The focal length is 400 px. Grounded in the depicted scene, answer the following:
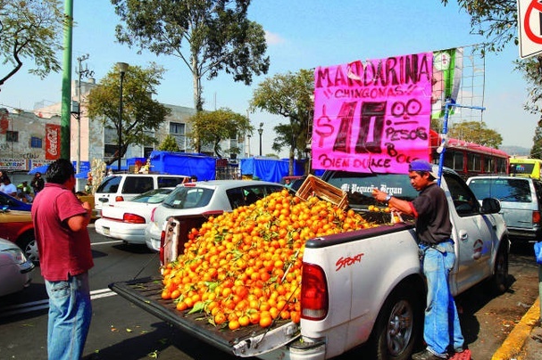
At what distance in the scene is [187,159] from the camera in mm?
25416

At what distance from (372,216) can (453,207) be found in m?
0.92

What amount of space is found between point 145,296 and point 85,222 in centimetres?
94

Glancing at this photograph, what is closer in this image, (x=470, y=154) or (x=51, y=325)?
(x=51, y=325)

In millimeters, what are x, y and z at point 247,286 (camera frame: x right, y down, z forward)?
(-202, 935, 3533)

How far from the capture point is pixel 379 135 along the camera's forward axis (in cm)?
487

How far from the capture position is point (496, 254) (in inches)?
230

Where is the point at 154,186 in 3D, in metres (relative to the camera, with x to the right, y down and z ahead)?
(-4.06, 0.23, 14.13)

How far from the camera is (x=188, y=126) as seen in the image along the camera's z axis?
2100 inches

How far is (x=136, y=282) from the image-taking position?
14.2 feet

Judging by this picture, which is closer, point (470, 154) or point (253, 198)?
point (253, 198)

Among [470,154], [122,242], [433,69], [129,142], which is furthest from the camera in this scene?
[129,142]

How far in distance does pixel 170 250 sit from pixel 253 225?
1.13 m

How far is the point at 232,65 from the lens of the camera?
31.0m

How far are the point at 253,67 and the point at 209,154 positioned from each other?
7645 mm

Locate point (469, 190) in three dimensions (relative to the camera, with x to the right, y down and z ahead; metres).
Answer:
(2.77, 0.14, 5.56)

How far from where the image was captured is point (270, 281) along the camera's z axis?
3.50m

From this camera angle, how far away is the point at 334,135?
5.28 m

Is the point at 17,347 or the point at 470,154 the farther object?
the point at 470,154

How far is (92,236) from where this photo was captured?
12323mm

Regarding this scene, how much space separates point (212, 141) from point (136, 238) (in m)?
25.2

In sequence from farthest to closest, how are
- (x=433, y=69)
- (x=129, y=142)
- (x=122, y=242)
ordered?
(x=129, y=142) → (x=122, y=242) → (x=433, y=69)

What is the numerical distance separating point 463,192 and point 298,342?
12.2ft
